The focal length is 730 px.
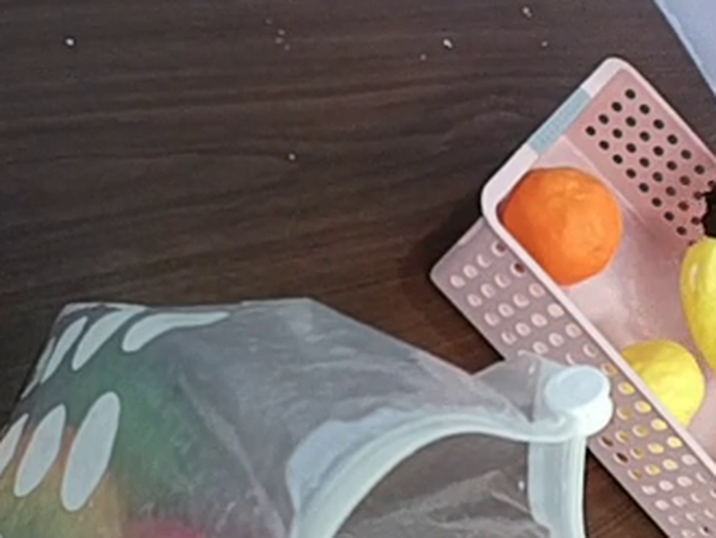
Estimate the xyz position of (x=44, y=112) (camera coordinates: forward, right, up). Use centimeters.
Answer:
(38.1, -17.7, 8.8)

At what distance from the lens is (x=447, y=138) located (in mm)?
496

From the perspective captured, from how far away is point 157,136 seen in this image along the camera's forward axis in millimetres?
405

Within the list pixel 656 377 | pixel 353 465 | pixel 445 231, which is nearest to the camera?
pixel 353 465

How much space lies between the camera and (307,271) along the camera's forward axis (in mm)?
410

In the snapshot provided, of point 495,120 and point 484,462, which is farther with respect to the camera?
point 495,120

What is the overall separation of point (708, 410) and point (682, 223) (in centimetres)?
14.1

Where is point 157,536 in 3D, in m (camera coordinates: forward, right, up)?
(0.124, -0.035, -0.049)

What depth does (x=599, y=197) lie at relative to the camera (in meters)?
0.42

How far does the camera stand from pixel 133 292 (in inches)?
14.24

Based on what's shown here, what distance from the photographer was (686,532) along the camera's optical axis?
0.41m

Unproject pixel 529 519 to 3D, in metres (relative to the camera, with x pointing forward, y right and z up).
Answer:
(0.155, 0.039, -0.056)

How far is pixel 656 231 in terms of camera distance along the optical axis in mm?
540

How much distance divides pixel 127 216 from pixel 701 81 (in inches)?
23.38

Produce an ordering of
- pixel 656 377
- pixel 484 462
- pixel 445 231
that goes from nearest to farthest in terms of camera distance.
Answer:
pixel 484 462 < pixel 656 377 < pixel 445 231

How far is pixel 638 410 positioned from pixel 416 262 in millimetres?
158

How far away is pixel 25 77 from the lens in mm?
384

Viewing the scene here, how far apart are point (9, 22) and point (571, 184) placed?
0.36 m

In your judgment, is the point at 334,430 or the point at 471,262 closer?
the point at 334,430

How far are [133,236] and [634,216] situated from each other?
0.37 metres

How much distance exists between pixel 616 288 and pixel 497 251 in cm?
16.5

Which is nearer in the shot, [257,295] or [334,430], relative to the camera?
[334,430]

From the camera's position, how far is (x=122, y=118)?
400 mm
